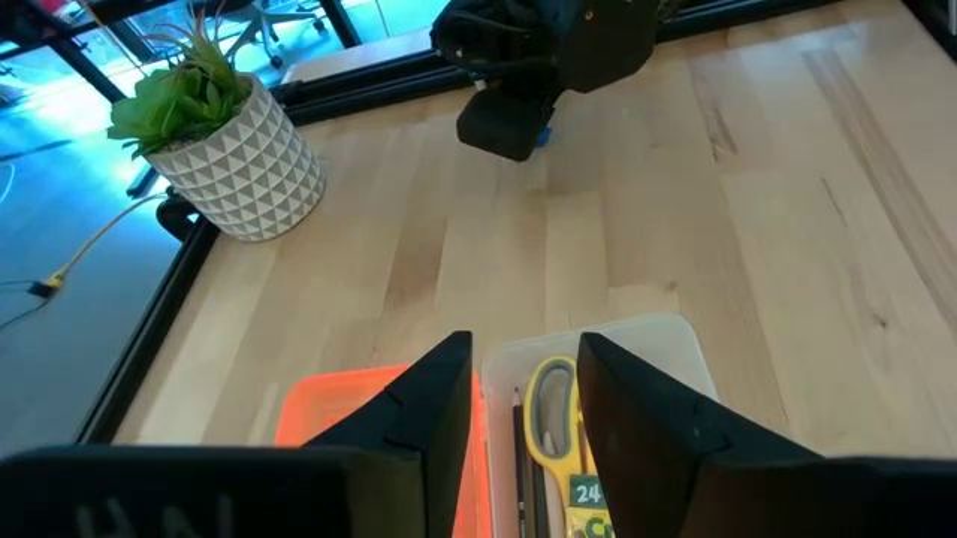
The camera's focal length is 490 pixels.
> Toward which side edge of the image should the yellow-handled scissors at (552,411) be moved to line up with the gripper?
Left.
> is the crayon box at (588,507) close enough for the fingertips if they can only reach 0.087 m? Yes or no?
No.
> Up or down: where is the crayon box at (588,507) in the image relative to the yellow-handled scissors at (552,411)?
Down.
